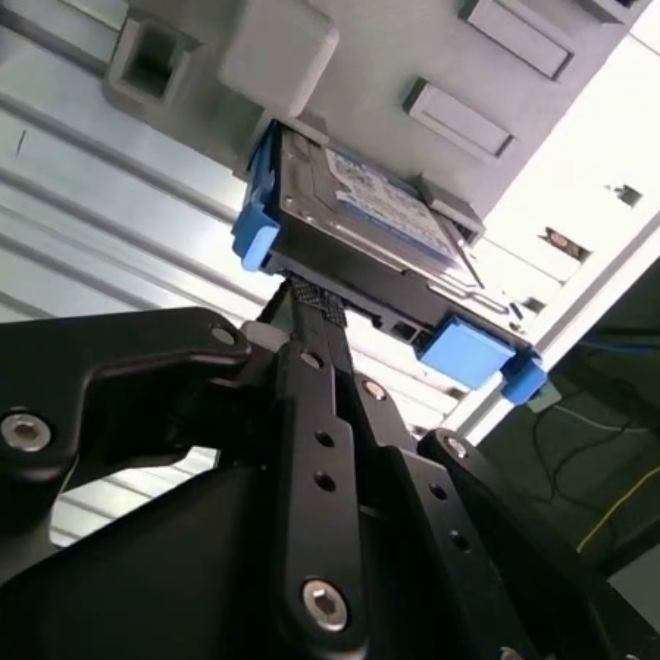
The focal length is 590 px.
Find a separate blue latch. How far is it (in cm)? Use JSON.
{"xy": [463, 352], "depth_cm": 19.9}
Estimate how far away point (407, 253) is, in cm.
20.2
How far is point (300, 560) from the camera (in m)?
0.067
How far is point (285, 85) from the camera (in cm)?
16.7
